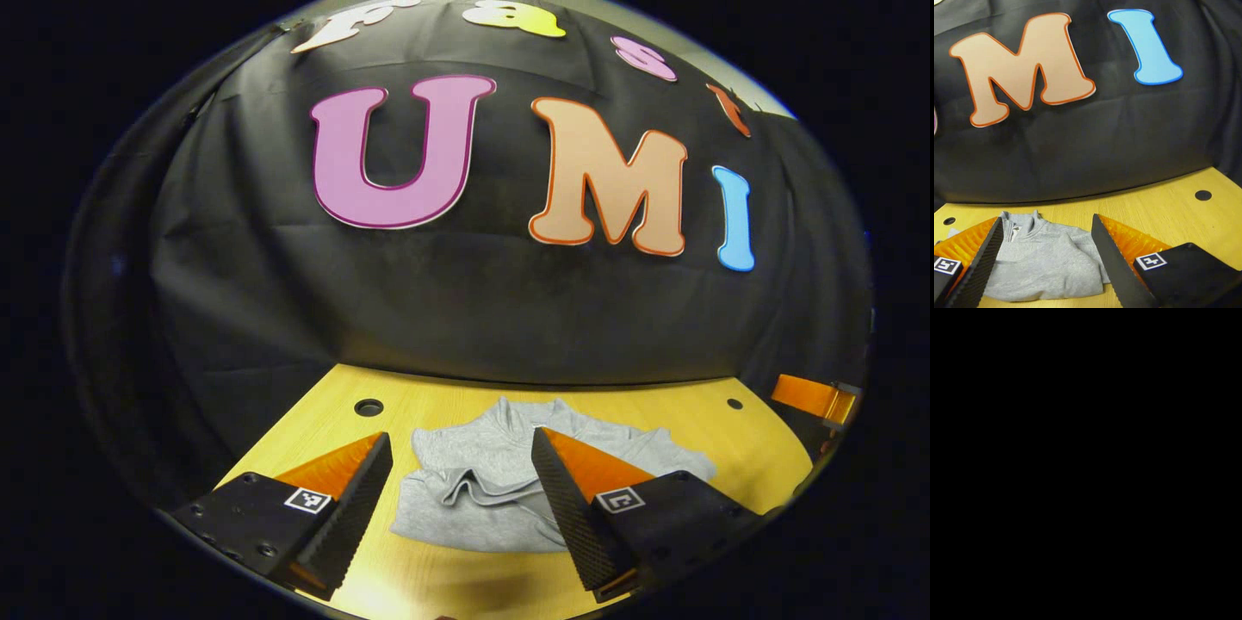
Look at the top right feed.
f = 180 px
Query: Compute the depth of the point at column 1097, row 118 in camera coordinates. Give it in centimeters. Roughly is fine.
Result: roughly 46 cm
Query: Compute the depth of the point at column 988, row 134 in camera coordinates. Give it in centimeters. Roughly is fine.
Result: roughly 44 cm
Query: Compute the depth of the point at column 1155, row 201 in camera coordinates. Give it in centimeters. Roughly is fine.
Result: roughly 47 cm
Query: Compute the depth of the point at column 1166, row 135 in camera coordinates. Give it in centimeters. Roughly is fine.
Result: roughly 50 cm
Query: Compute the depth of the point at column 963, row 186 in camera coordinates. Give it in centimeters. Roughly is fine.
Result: roughly 49 cm
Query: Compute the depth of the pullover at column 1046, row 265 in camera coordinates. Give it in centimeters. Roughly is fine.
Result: roughly 28 cm
